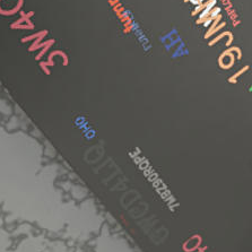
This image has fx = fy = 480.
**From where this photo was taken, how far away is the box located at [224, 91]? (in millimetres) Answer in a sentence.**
The photo places the box located at [224, 91] at a depth of 206 millimeters.

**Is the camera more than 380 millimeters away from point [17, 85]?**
no

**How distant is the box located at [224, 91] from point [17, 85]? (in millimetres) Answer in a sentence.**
Going straight from point [17, 85] to the box located at [224, 91] covers 85 millimeters.

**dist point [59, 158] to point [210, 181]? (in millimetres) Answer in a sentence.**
Measured in 3D, the distance from point [59, 158] to point [210, 181] is 69 millimeters.

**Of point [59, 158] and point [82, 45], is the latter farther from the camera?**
no

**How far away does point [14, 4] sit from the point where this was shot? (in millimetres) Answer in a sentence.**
The range from the camera to point [14, 4] is 172 millimeters.

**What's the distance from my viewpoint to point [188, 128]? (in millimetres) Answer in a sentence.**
Seen from the camera, point [188, 128] lies at a depth of 206 millimeters.

